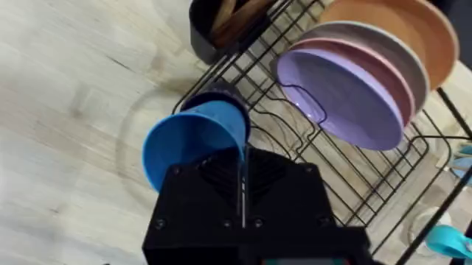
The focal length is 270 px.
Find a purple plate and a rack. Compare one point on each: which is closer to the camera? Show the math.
Purple plate: pixel (364, 121), depth ≈ 38.3 cm
Rack: pixel (366, 175), depth ≈ 51.7 cm
Compare the depths: 38.3 < 51.7
Closer: purple plate
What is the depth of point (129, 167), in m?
0.383
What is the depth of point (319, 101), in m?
0.424
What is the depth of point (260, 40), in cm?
42.8
